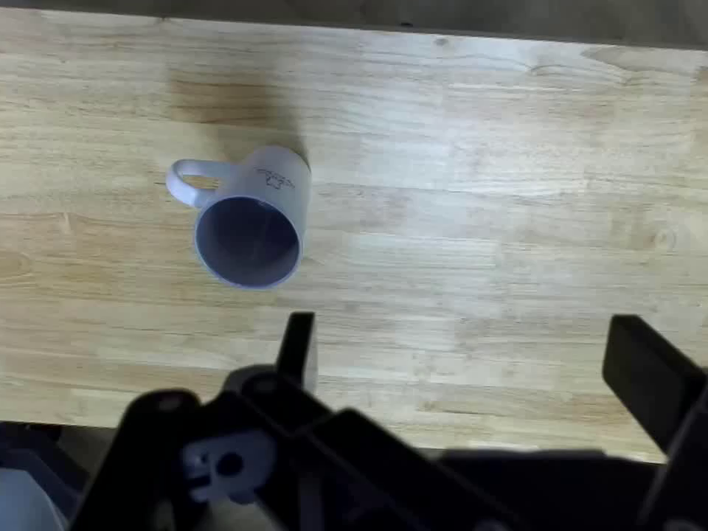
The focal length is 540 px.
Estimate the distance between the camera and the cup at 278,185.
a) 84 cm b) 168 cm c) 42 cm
c) 42 cm
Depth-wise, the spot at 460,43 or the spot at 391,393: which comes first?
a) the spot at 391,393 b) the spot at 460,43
b) the spot at 460,43
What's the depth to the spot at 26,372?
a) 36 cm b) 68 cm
b) 68 cm
